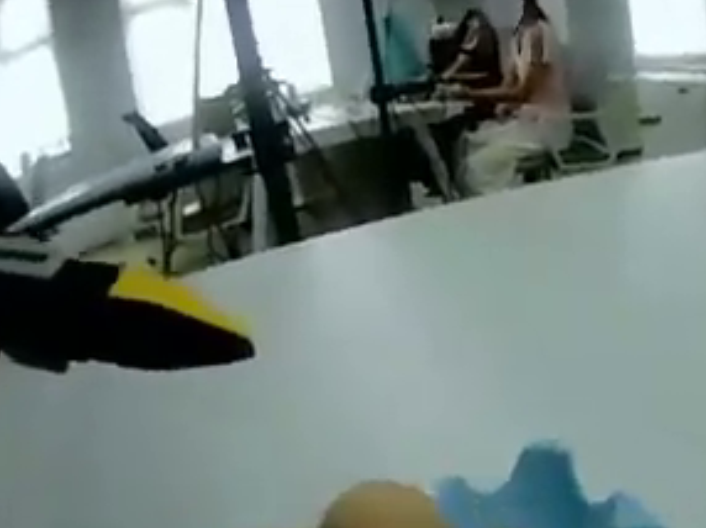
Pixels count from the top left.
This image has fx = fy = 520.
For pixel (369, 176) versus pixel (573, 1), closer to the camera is pixel (369, 176).
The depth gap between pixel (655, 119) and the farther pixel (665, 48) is 1.63 metres.
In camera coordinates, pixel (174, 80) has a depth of 3.93 metres.
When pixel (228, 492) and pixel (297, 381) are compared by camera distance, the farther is pixel (297, 381).
